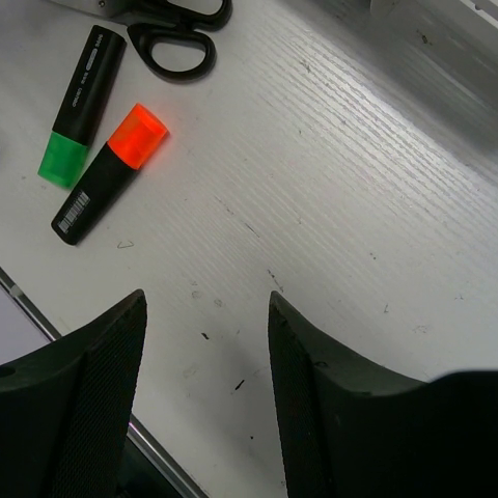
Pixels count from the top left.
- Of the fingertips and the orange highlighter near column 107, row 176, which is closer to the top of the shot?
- the orange highlighter near column 107, row 176
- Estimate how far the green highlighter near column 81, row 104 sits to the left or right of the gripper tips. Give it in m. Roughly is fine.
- left by 0.09 m
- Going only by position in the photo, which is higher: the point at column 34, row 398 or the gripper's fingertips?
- the gripper's fingertips
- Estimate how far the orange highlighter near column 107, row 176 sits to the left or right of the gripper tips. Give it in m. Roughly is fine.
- left by 0.07 m
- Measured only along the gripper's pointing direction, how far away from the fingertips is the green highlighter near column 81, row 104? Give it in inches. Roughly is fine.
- 6 in
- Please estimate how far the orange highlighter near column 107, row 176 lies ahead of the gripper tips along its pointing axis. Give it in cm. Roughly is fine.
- 12 cm
